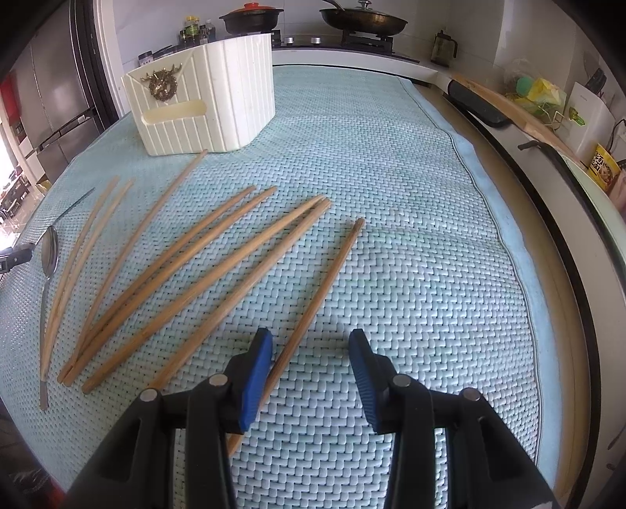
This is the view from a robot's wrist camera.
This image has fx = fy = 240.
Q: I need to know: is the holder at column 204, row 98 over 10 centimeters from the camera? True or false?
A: True
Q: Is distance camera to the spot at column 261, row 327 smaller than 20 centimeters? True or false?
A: True
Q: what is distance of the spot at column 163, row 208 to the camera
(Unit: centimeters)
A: 18.1 centimeters
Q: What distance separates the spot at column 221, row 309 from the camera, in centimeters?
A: 13.1 centimeters
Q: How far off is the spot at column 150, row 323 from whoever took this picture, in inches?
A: 4.9 inches
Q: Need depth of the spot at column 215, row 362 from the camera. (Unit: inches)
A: 4.7 inches
